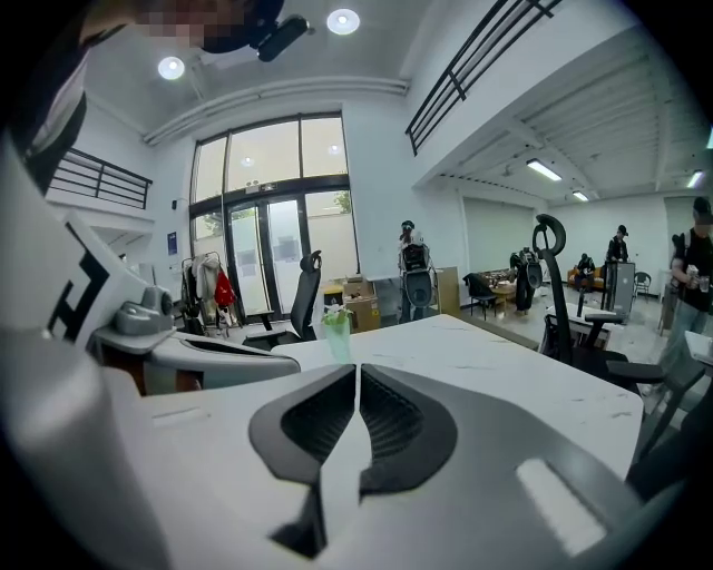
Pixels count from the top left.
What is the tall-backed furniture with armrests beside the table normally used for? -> It is an office chair, normally used for sitting on while working at a desk or table.
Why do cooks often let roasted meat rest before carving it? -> Resting lets the juices settle back through the meat so that less runs out when it is cut.
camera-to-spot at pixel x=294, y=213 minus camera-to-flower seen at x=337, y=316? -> 2.45 meters
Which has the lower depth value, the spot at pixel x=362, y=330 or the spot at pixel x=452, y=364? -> the spot at pixel x=452, y=364
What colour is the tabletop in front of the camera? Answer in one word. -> White
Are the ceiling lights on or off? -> The ceiling lights are on.
